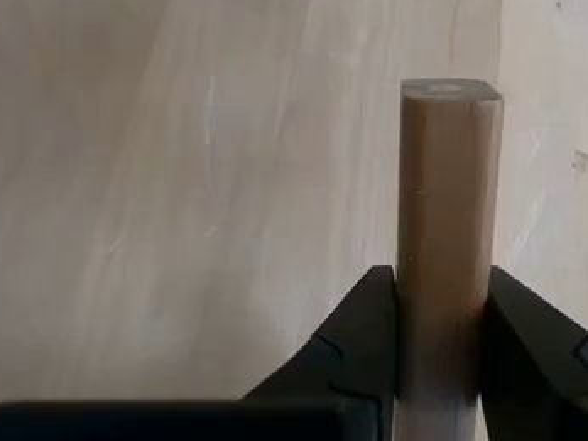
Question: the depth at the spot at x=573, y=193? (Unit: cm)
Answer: About 23.6 centimetres

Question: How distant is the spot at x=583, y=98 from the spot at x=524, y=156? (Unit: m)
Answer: About 0.059 metres

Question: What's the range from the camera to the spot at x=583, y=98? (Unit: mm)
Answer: About 256 millimetres

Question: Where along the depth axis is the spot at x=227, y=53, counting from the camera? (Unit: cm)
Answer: About 19.4 centimetres

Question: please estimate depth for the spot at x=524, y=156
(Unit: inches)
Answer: About 9.1 inches

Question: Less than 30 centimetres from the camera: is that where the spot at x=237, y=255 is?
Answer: Yes

